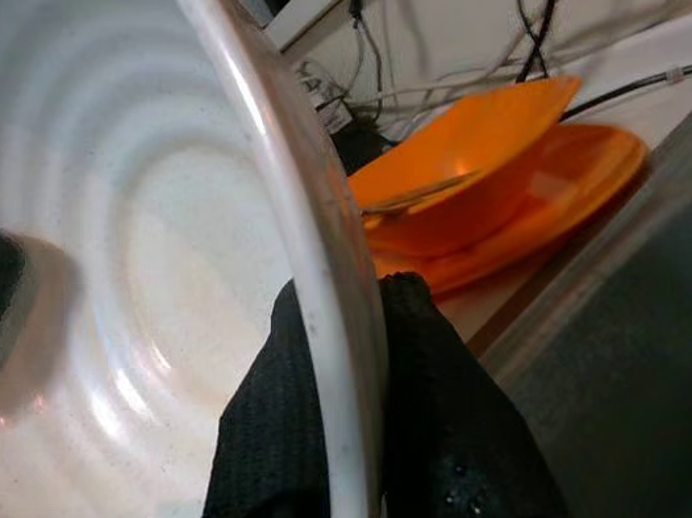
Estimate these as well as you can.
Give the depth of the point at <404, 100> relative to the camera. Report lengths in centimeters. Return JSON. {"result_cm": 63.3}
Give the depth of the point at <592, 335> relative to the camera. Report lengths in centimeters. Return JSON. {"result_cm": 24.1}
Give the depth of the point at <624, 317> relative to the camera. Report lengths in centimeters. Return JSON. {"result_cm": 24.6}
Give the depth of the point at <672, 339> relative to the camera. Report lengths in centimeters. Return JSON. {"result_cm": 25.3}
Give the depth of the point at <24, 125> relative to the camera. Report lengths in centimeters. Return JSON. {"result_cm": 12.4}
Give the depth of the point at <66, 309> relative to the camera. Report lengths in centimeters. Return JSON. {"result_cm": 14.2}
